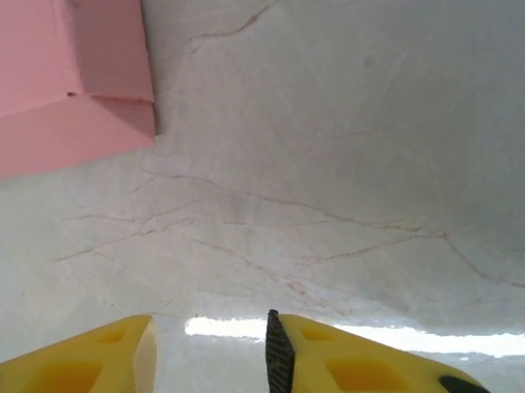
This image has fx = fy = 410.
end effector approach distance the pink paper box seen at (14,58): 6.0 centimeters
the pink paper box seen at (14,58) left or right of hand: left
